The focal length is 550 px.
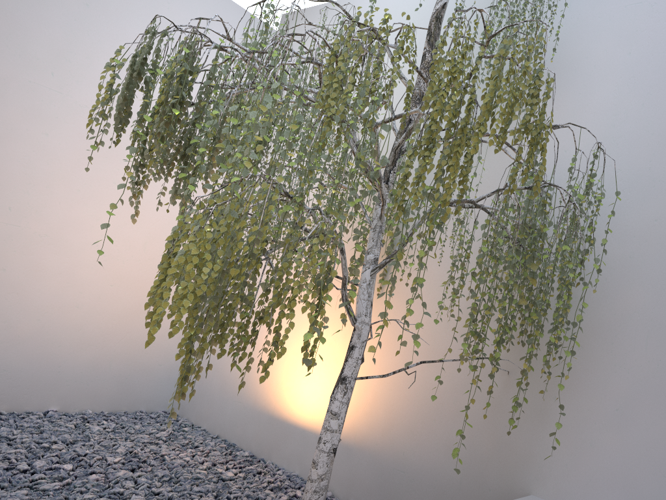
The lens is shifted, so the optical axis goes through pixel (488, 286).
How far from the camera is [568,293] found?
90.9 inches

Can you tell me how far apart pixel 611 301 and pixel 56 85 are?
3693mm

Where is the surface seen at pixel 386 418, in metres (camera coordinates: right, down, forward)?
(-0.57, 0.76, 3.14)

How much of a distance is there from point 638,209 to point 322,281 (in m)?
1.57

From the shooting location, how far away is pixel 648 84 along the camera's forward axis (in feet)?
8.79

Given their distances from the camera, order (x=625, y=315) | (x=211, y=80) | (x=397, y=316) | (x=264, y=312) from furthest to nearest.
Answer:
1. (x=397, y=316)
2. (x=625, y=315)
3. (x=211, y=80)
4. (x=264, y=312)

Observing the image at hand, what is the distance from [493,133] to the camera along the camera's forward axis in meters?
1.63

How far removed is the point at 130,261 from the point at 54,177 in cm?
71

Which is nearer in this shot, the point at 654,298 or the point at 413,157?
the point at 413,157

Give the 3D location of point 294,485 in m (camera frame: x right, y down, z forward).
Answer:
(-1.13, 1.19, 3.28)

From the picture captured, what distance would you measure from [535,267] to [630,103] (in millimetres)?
1123

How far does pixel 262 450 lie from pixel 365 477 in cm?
96

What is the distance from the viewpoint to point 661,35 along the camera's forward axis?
2695mm

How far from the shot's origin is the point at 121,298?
155 inches

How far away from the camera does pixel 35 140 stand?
3.41m

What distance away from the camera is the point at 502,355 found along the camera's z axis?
9.24ft

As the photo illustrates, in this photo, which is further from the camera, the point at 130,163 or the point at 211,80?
the point at 130,163

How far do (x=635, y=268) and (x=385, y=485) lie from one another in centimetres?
179

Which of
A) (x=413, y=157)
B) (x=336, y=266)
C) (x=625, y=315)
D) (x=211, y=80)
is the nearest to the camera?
(x=413, y=157)

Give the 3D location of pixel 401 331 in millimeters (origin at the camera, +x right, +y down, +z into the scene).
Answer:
(-496, 262, 3211)

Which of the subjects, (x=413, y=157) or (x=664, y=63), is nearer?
(x=413, y=157)

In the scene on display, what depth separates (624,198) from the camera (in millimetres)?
2628

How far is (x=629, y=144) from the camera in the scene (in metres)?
2.67
